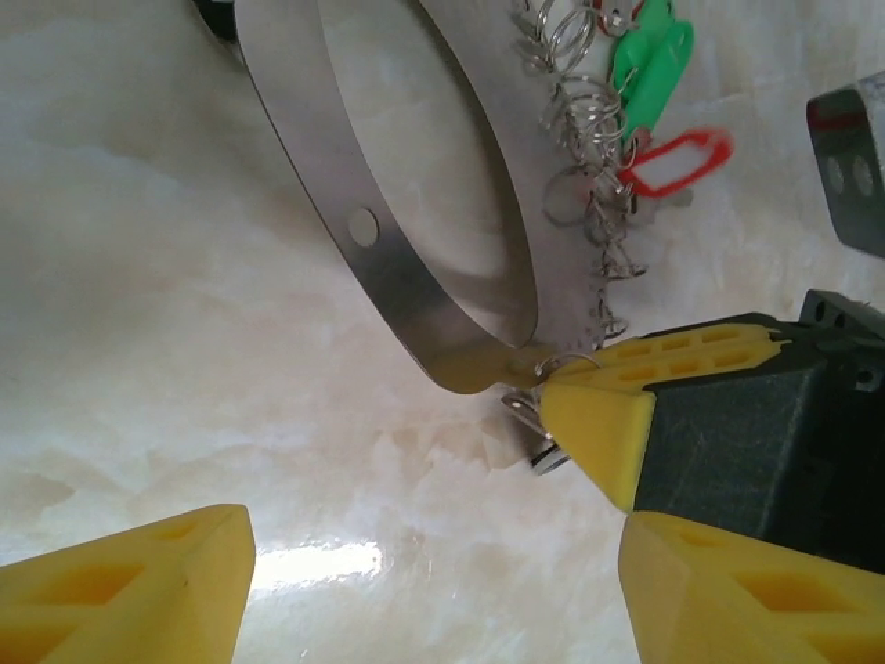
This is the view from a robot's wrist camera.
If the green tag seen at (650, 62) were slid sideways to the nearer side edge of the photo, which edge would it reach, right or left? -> right
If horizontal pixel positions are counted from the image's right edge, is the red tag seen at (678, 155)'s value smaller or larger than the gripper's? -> smaller
